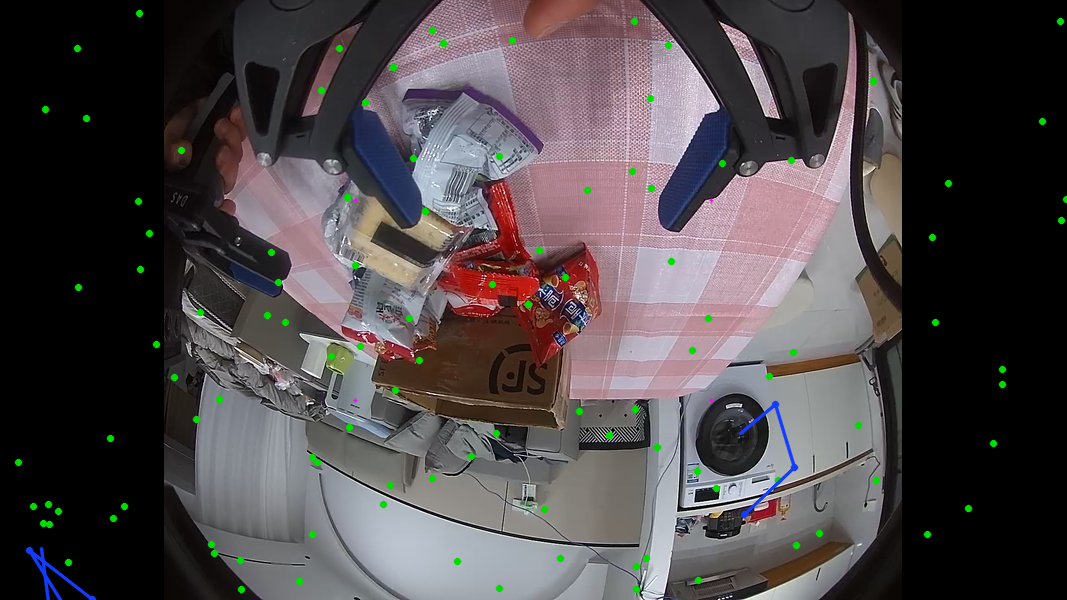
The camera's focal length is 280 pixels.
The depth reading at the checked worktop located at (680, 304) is 12.7 inches.
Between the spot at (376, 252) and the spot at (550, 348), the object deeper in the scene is the spot at (550, 348).
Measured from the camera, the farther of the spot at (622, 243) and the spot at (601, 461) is the spot at (601, 461).
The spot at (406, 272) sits 6.7 inches from the camera.
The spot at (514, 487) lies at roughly 88.9 inches from the camera.
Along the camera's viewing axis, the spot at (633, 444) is 86.2 inches out.
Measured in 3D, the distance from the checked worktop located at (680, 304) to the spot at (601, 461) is 92.8 inches.
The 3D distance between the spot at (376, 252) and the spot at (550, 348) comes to 6.9 inches.
